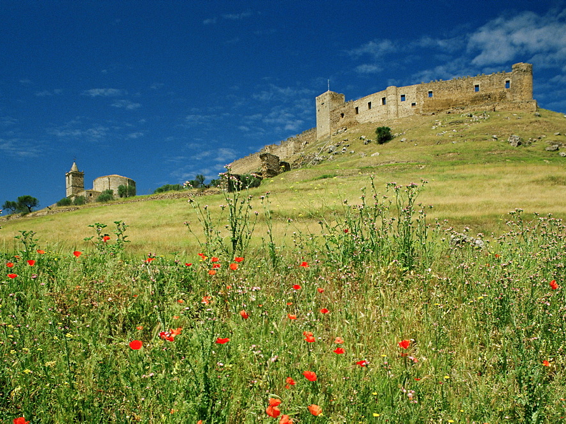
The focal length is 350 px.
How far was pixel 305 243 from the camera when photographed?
529 centimetres

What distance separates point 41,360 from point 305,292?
219 centimetres

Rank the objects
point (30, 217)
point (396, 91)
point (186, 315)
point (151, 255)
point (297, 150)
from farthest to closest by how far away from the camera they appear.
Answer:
point (297, 150)
point (396, 91)
point (30, 217)
point (151, 255)
point (186, 315)

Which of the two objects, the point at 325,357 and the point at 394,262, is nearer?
the point at 325,357

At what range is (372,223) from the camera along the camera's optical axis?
4.95 m

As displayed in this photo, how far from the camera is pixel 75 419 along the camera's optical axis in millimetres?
2230

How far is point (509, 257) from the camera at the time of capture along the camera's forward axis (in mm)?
4229

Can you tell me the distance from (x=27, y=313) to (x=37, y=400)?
3.57ft

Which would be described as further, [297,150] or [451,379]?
[297,150]

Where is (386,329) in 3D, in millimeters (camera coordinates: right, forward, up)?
(935, 3104, -1060)

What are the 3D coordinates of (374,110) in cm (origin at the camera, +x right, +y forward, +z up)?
(1733, 6517, 1909)

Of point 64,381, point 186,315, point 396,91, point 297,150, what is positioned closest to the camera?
point 64,381

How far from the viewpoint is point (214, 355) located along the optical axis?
2.49m

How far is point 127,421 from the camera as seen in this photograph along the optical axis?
2.10m

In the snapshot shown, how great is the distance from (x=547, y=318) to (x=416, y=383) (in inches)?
67.7

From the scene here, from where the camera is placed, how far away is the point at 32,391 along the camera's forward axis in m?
2.26

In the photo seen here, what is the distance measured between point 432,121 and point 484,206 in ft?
150

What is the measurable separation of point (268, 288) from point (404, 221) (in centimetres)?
216

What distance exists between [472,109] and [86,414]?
67.0 m

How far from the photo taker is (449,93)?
60.0 m

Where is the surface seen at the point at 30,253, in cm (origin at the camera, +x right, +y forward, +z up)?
(-313, 435, -51)

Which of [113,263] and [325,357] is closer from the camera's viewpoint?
[325,357]

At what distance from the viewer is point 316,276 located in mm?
4111
